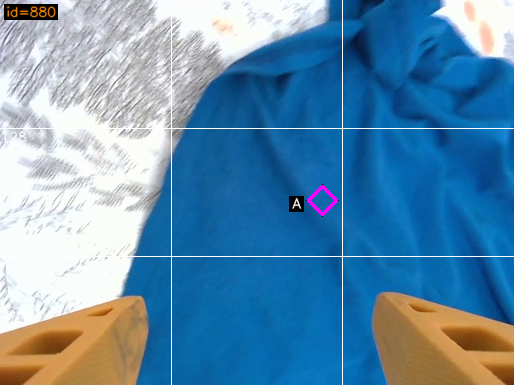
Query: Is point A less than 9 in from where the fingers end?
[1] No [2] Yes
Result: [2] Yes
